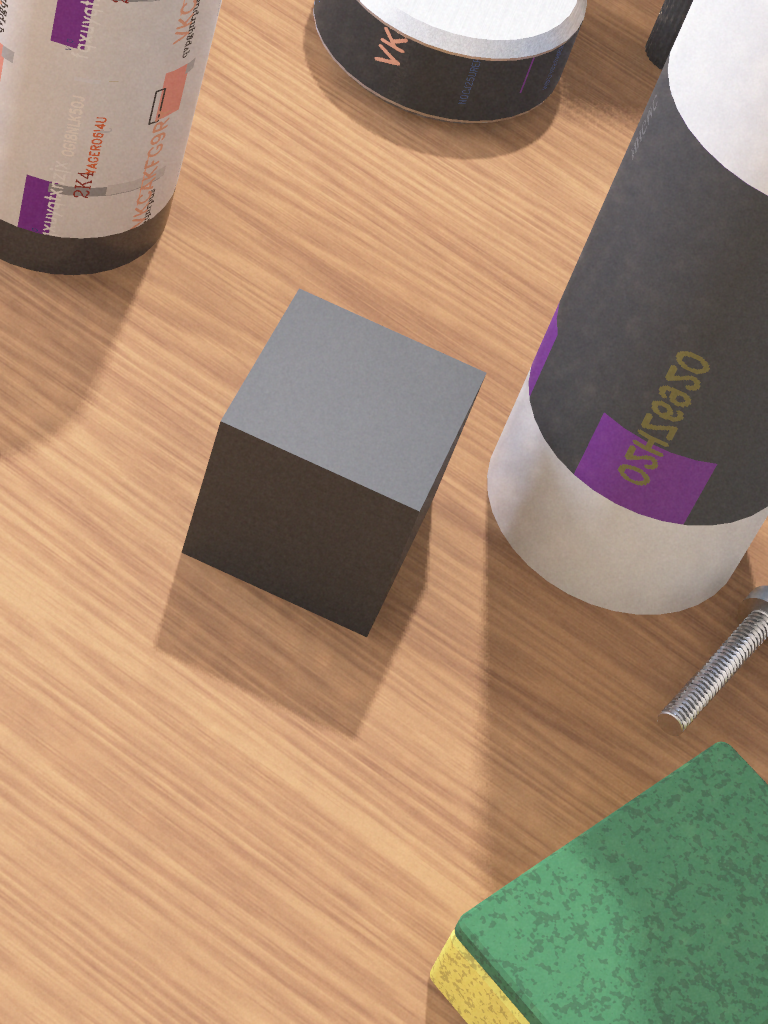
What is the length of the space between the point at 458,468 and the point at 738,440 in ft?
0.33

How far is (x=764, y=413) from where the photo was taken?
1.844ft

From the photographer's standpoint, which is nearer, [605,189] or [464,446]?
[464,446]

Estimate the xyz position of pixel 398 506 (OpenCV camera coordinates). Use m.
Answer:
(0.004, -0.001, 0.558)

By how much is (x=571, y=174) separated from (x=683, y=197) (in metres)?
0.21

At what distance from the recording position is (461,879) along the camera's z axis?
558 millimetres

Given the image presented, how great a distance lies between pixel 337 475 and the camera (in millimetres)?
558

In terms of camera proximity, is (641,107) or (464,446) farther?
(641,107)

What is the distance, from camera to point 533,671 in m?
0.60

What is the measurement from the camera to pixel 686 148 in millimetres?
521

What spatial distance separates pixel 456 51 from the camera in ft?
2.32

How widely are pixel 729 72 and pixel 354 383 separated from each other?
0.425 feet

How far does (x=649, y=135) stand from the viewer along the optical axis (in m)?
0.54

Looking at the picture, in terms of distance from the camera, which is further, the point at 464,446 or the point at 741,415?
the point at 464,446

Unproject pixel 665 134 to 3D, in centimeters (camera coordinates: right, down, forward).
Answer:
(6.5, -8.7, 52.8)

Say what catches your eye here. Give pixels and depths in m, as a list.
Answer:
- cube (330, 461): 0.560 m

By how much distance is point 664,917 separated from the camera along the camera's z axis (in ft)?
1.74

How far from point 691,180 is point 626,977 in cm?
18.2
